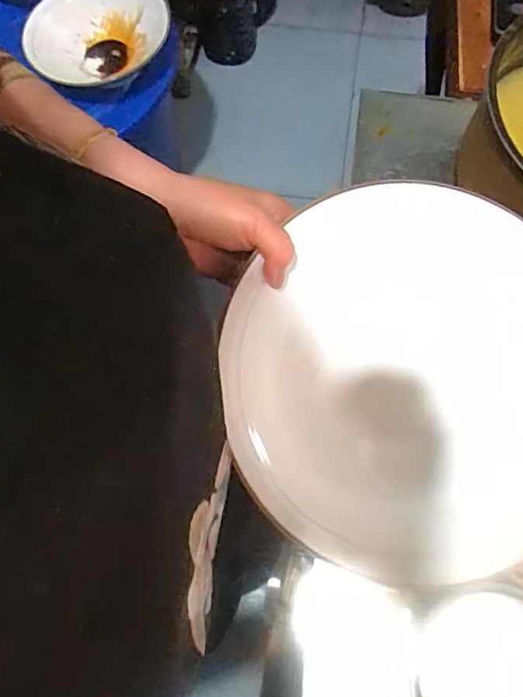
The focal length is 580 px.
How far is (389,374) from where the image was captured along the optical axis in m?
0.416

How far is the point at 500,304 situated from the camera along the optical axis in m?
0.386

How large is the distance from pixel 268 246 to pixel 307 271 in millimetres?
45

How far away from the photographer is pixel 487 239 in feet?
1.232

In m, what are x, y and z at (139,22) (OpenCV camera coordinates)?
(-0.214, -0.584, 0.968)

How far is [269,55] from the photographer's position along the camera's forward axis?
1.586 m

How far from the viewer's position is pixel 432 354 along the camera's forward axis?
16.13 inches

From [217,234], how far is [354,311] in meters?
0.118

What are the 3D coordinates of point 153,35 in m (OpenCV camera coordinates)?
(-0.189, -0.562, 0.971)

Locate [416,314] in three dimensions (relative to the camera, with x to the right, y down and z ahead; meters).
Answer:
(0.113, -0.029, 0.408)

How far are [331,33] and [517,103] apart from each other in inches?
47.70

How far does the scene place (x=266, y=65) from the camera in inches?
62.97

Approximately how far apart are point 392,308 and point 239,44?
1.341 metres

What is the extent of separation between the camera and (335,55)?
60.51 inches

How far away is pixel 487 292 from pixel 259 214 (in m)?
0.168

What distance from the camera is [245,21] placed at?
1408 mm

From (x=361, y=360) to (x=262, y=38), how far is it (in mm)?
1463

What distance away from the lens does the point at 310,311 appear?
40.5cm
